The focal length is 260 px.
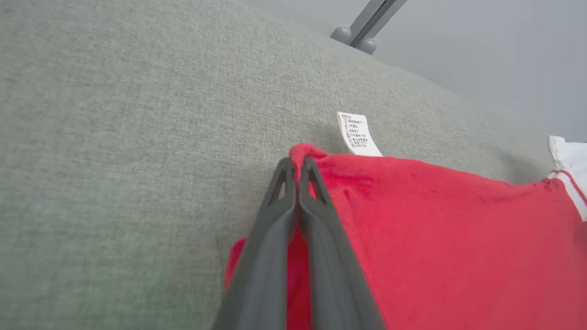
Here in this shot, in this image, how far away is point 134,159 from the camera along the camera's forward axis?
112mm

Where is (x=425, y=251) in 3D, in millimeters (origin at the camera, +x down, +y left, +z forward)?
(52, -78, 155)

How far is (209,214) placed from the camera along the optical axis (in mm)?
115

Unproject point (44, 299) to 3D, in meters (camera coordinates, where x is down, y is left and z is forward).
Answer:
(0.042, 0.079, 0.083)

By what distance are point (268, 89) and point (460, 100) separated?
0.27 m

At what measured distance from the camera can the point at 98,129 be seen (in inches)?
4.39

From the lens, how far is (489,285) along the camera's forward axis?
163 mm

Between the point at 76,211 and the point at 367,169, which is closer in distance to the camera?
the point at 76,211

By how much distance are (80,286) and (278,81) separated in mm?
144

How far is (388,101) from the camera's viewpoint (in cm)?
22.5

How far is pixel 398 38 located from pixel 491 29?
202mm

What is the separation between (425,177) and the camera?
0.580 feet

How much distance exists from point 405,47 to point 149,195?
2.043 feet

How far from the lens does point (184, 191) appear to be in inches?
4.52

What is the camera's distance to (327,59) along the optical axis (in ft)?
0.72

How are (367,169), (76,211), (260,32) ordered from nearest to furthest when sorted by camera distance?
(76,211) → (367,169) → (260,32)

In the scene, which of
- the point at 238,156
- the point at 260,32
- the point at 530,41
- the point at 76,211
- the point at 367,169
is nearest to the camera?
the point at 76,211

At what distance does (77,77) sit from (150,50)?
39 millimetres

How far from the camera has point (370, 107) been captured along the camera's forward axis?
0.21m

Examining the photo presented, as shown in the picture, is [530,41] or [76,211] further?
[530,41]

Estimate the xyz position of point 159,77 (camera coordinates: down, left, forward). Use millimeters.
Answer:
(-46, 71, 136)

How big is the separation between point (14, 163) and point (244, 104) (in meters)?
0.10

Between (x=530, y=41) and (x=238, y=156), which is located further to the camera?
(x=530, y=41)
